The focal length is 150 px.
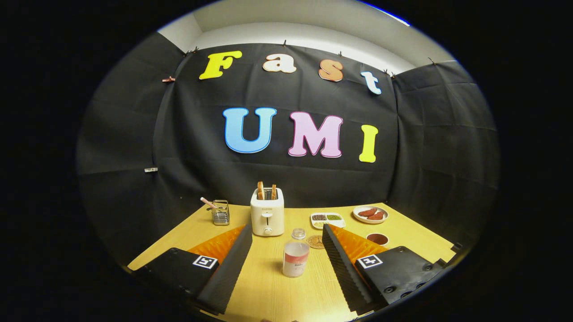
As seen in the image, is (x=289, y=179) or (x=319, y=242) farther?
(x=289, y=179)

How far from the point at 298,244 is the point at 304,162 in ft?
2.092

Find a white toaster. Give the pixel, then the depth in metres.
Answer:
(267, 218), 0.476 metres

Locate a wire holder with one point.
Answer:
(220, 212)

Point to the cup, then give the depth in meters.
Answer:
(298, 234), 0.279 meters

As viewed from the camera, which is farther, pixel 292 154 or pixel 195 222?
pixel 292 154

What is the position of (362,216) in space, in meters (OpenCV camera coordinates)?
(0.375, 0.294, 0.651)

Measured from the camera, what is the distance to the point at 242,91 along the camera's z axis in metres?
0.745

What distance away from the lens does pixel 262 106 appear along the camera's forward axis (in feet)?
2.573

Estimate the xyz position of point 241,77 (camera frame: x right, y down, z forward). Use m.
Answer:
(-0.312, -0.653, 0.728)

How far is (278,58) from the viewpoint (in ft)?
2.467

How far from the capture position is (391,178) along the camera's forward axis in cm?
104.8

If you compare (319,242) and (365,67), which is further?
(365,67)

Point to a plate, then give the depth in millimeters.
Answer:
[370,214], 657 millimeters

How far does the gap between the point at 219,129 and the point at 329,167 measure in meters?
0.719

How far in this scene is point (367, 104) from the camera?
923 millimetres

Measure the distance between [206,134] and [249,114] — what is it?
0.285 metres

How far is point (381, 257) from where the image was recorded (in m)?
0.061

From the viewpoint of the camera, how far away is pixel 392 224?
0.551 m

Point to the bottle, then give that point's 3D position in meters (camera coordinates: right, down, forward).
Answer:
(295, 258), at (0.012, 0.230, 0.261)

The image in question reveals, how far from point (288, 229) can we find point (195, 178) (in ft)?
2.061

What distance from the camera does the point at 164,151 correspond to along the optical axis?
675mm

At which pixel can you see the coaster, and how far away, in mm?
[315, 241], 474 mm
